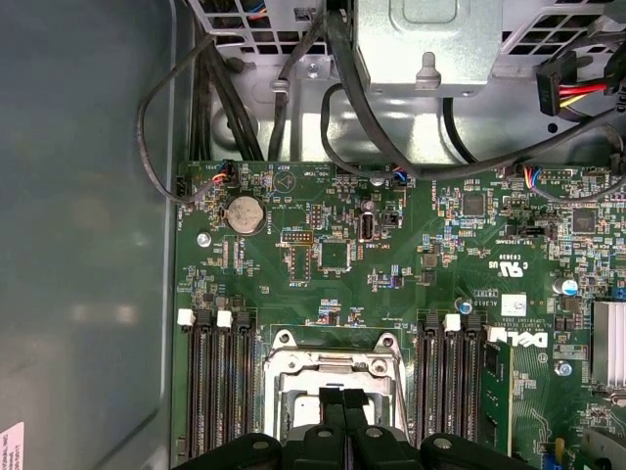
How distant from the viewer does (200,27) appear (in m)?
0.206

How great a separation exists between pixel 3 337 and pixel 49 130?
0.212 feet

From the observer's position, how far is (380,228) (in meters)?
0.210

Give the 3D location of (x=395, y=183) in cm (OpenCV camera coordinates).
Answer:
(4.5, -3.1, 20.9)

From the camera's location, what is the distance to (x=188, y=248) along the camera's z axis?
216 millimetres

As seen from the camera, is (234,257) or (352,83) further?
(234,257)

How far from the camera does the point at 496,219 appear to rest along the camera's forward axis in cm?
20.7

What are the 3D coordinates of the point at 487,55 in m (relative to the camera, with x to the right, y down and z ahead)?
(0.058, -0.062, 0.128)

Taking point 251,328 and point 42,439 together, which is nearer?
point 42,439

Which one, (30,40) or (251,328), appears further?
(251,328)

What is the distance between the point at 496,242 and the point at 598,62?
0.392 feet

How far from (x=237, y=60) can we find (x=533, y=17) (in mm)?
155

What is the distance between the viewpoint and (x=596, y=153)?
218 millimetres

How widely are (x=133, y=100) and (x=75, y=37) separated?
4.0cm

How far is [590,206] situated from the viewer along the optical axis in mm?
204

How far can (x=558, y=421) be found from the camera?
0.203 meters

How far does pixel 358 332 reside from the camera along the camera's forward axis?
0.688 ft

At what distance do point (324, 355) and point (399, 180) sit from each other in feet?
0.325

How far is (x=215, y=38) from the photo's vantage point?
0.670 feet

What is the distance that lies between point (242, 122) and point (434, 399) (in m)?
0.187

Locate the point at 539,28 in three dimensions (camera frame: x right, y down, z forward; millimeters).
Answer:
(111, -103, 187)
